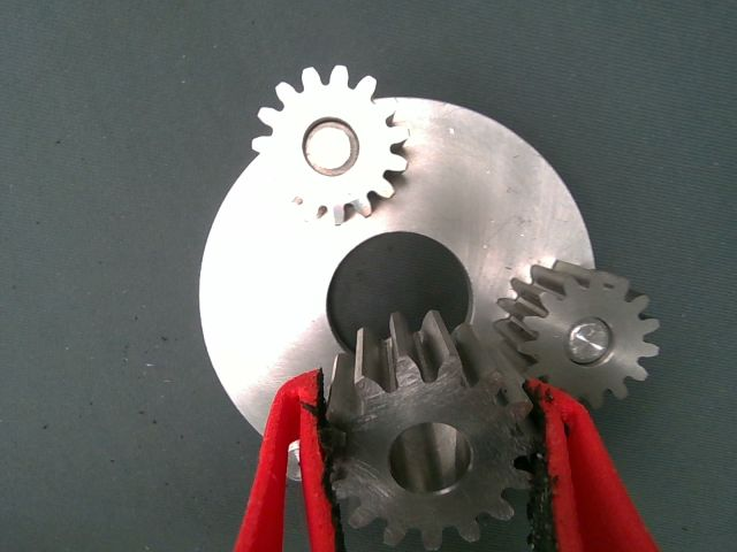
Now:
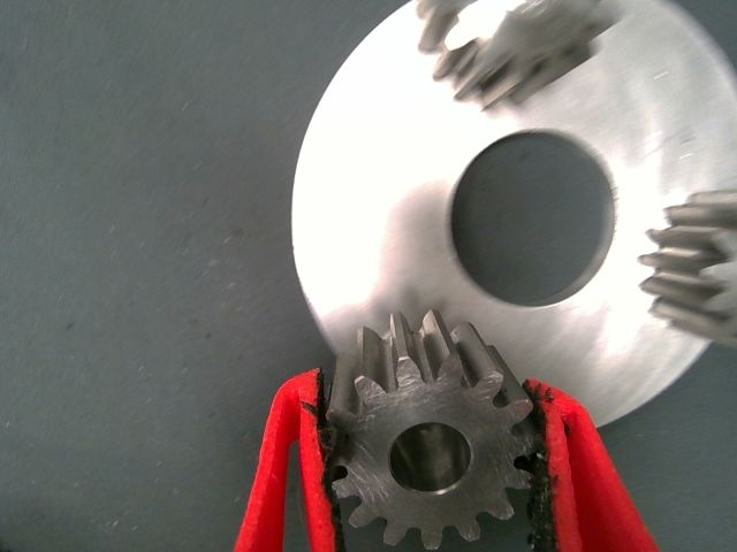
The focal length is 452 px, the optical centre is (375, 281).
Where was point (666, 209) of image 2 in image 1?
[511, 281]
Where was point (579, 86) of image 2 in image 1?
[420, 192]
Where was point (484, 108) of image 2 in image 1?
[340, 223]
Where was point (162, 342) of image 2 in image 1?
[119, 431]
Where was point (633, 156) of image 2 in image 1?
[477, 242]
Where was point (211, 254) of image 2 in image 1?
[146, 359]
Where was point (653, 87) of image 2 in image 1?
[483, 184]
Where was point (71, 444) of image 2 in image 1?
[58, 519]
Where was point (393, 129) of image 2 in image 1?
[271, 248]
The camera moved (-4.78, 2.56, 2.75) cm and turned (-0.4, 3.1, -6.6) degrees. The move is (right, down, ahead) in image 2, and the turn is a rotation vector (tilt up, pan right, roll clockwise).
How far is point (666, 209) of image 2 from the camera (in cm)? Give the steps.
Match in image 1: (511, 281)
Lens distortion: small
With the camera's turn undone = (511, 281) rotated by (0.4, -3.1, 6.6) degrees = (484, 292)
Parallax in x = 484 - 666 = -182 px
Pixels from centre = 484 - 375 = 109 px
Depth = (focal length * move right - pixels from centre * move ahead) / parallax = (452 * (-4.78) - 109 * 2.75) / (-182) = (-2160.56 - 299.75) / (-182) = -2460.31 / (-182) = 13.5 cm
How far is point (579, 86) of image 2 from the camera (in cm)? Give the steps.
Match in image 1: (420, 192)
Lens distortion: small
With the camera's turn undone = (420, 192) rotated by (0.4, -3.1, 6.6) degrees = (406, 193)
Parallax in x = 406 - 579 = -173 px
Pixels from centre = 406 - 375 = 31 px
Depth = (focal length * move right - pixels from centre * move ahead) / parallax = (452 * (-4.78) - 31 * 2.75) / (-173) = (-2160.56 - 85.25) / (-173) = -2245.81 / (-173) = 13.0 cm
